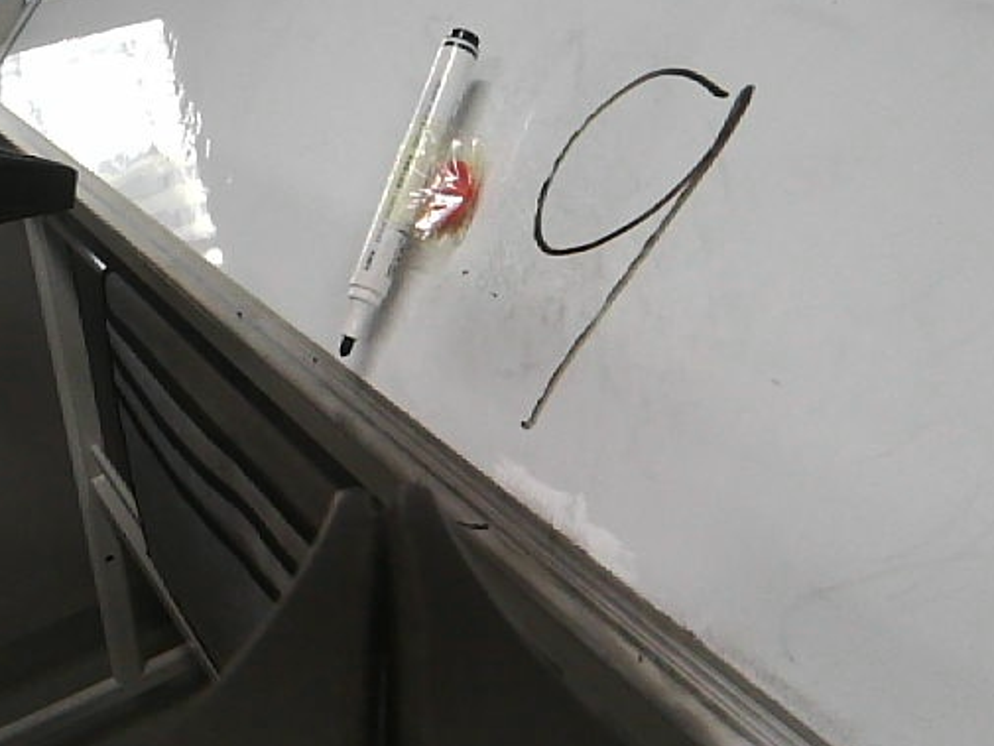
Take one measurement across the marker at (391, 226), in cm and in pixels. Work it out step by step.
True span ≈ 13.4 cm
Endpoints: (341, 352), (469, 32)
Apparent span = √((469 − 341)² + (352 − 32)²) = 345 px
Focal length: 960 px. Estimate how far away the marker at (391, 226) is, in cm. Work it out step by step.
Depth = focal length × true span / apparent span = 960 × 13.4 / 345 = 37.3 cm
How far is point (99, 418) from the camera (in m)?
1.081
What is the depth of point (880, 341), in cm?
24.9
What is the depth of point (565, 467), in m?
0.293
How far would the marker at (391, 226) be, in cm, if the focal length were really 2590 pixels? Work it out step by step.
Depth = focal length × true span / apparent span = 2590 × 13.4 / 345 = 100.6 cm
